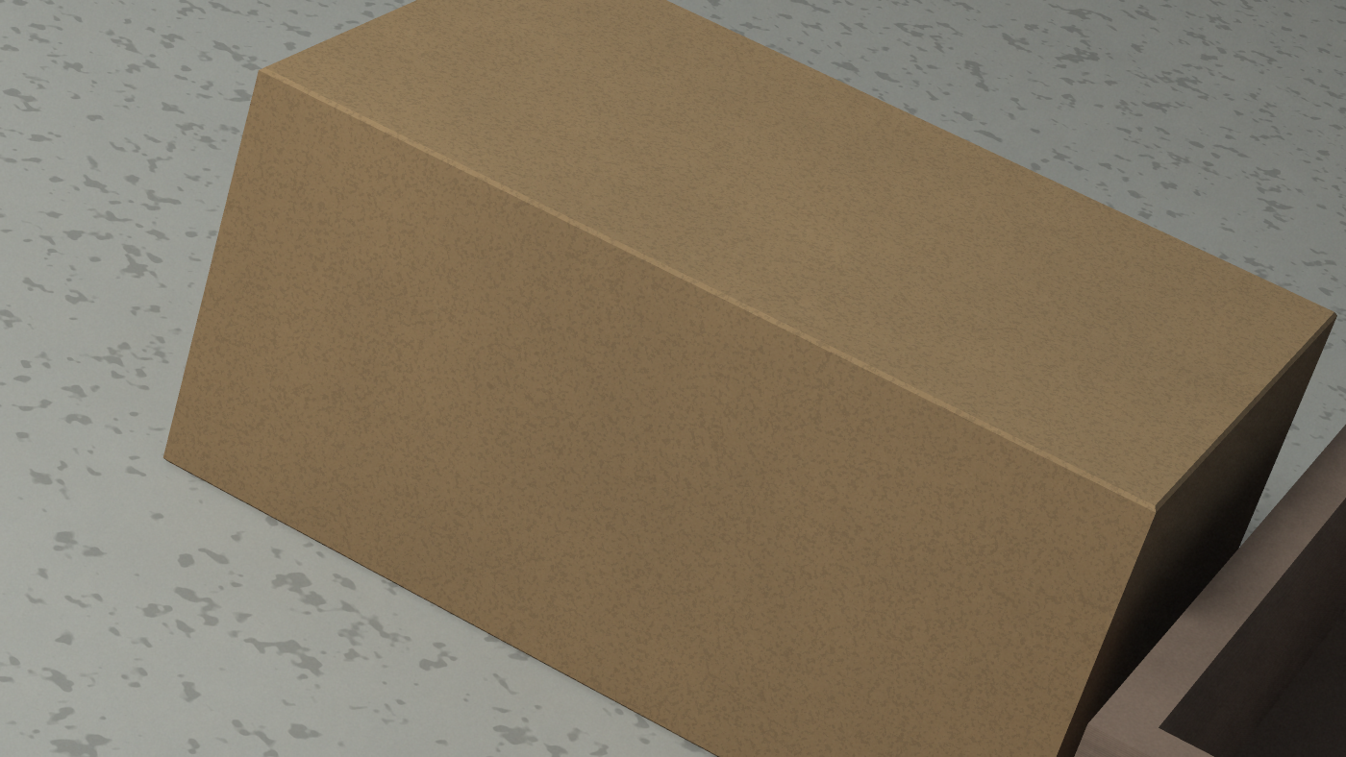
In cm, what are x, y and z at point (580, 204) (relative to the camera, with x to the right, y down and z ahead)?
(-1.9, -3.5, 69.6)

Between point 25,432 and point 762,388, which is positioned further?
point 25,432

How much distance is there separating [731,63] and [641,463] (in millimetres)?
123

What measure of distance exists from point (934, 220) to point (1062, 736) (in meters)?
0.12

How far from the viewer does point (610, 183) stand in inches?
27.87

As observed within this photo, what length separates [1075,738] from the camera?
0.69 m

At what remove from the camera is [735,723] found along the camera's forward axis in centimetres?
70.9

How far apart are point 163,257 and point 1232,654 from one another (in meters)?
0.29

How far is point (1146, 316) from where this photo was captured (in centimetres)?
72.5

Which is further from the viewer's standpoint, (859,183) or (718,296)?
(859,183)

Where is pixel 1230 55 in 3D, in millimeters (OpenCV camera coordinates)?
(190, -110, 1172)

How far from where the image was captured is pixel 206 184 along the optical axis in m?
0.88

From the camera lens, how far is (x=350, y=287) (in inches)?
28.24

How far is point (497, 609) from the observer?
72.7 cm

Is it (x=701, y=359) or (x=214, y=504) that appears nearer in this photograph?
(x=701, y=359)

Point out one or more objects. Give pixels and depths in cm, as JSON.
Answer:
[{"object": "box", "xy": [727, 379], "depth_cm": 68.4}]

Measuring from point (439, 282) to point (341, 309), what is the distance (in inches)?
1.01

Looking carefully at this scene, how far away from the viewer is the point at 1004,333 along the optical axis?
0.70 meters
